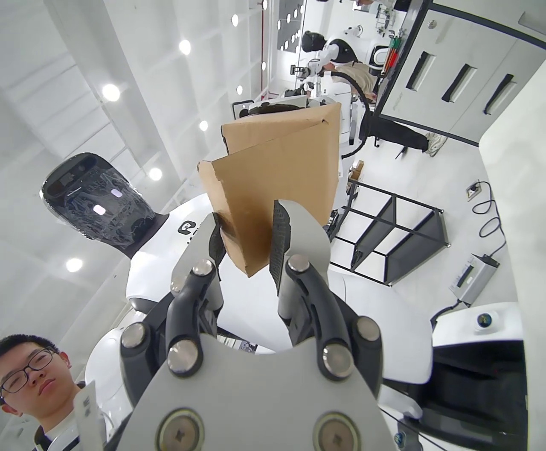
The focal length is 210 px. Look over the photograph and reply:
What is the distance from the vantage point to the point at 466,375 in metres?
0.58

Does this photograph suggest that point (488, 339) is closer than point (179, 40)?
Yes

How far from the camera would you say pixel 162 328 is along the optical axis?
74mm

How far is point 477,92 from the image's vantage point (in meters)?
0.62

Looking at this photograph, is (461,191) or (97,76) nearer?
(461,191)

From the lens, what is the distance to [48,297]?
337.3 cm

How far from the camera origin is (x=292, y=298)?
8.5 centimetres

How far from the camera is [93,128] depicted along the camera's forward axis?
11.034ft

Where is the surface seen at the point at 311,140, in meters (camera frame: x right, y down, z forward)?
(0.030, -0.056, 0.141)

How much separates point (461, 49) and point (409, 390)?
3.077 ft

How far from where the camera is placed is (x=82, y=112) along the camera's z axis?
10.331 feet

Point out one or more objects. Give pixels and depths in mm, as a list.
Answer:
- carton (277, 170): 130 mm

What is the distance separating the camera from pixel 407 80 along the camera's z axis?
27.22 inches

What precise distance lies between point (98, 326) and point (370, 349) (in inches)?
231.55

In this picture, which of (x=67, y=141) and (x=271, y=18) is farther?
(x=271, y=18)

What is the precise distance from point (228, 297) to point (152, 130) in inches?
189.32

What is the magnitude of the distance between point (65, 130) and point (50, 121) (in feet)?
0.71

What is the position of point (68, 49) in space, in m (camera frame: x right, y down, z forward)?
(-2.917, -2.518, 2.666)
